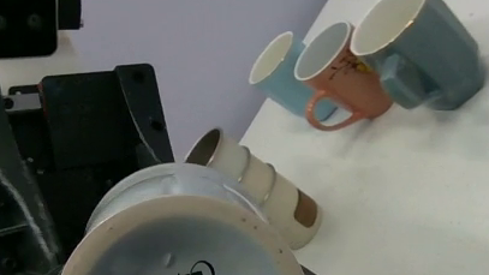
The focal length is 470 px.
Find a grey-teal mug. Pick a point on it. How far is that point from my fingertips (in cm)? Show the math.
Where the fingertips would meet: pixel (183, 260), depth ≈ 14.9 cm
Grey-teal mug: pixel (411, 39), depth ≈ 40.1 cm
Ahead = object depth - fingertip depth = 40.1 - 14.9 = 25.2 cm
Right of the fingertips ≈ 19.3 cm
Down from the fingertips ≈ -15.8 cm
Distance = √(ahead² + right² + down²) = √(25.2² + 19.3² + (-15.8)²) = 35.5 cm
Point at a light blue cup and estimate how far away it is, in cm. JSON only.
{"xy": [272, 75], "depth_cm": 59.5}
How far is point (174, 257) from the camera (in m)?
0.111
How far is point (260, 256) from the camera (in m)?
0.110
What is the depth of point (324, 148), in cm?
61.6
